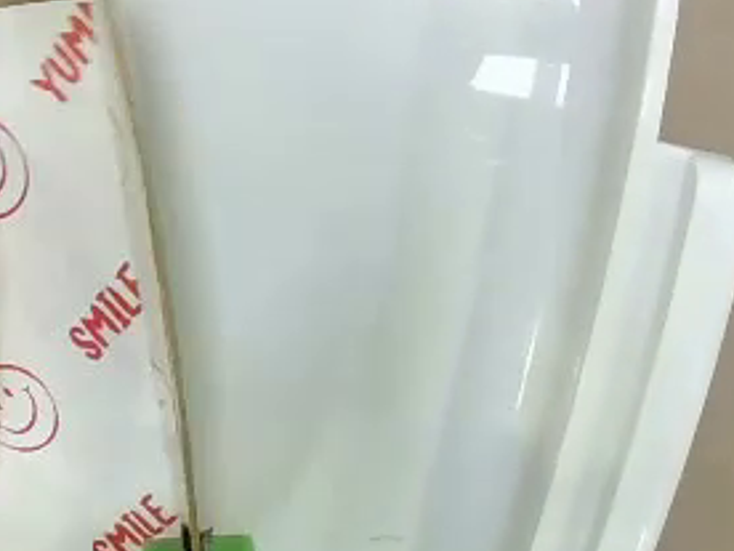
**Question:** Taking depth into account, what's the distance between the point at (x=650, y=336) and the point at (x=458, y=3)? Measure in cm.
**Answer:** 5.7

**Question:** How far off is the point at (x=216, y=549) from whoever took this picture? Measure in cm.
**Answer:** 13.2

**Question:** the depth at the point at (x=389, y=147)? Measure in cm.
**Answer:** 15.1

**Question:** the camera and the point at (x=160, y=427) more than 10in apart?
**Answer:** nope

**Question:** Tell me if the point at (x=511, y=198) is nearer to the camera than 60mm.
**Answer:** nope

